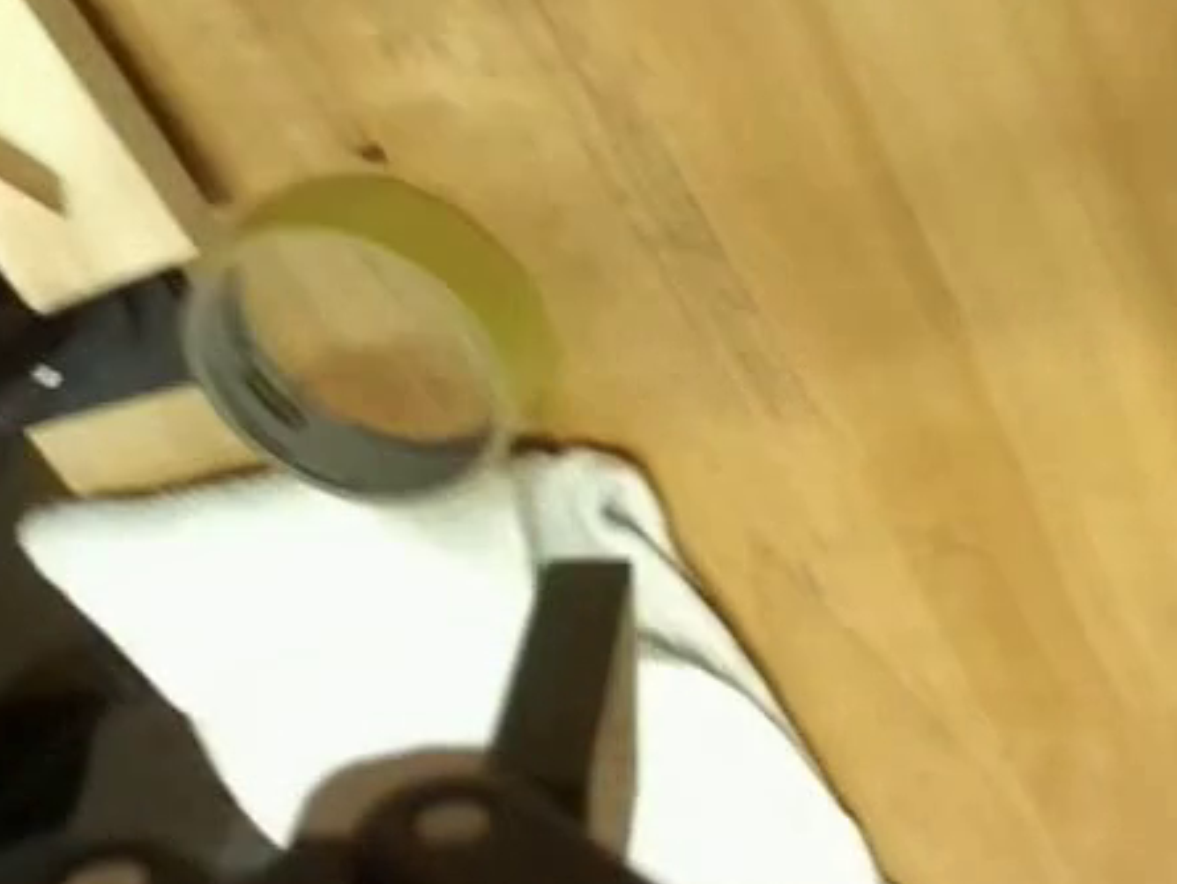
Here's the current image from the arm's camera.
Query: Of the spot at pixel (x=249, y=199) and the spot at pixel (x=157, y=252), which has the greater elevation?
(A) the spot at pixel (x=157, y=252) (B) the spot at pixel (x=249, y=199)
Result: (A) the spot at pixel (x=157, y=252)
